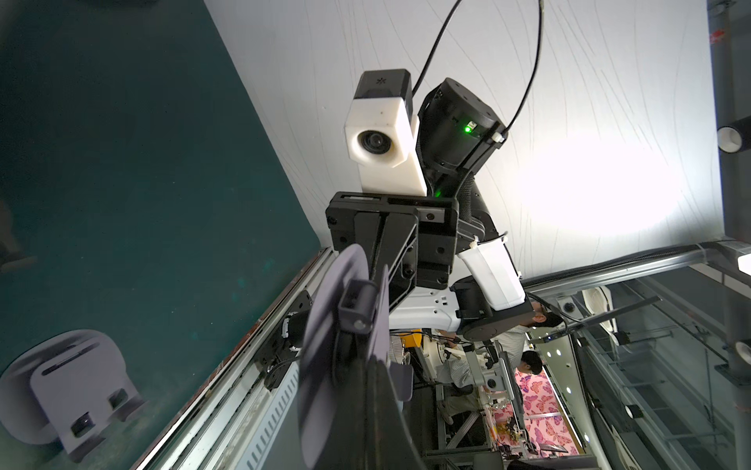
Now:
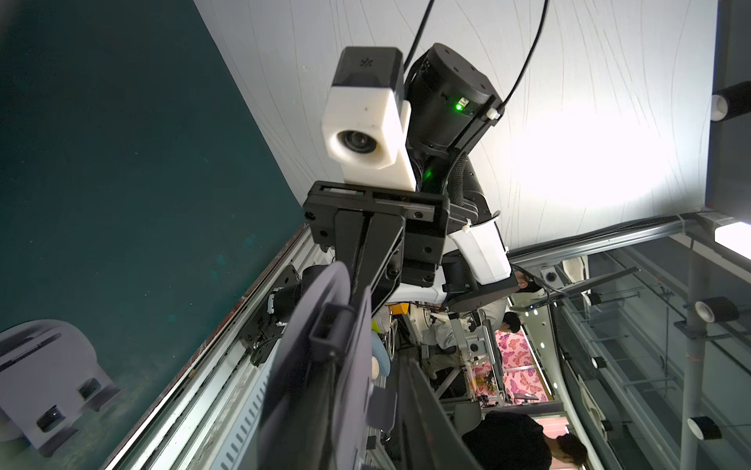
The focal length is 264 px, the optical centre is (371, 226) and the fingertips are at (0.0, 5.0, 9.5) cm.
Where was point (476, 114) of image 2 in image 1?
[482, 138]
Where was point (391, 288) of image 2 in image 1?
[406, 288]
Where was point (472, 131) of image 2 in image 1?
[479, 153]
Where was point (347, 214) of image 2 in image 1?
[365, 215]
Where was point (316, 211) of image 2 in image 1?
[337, 216]
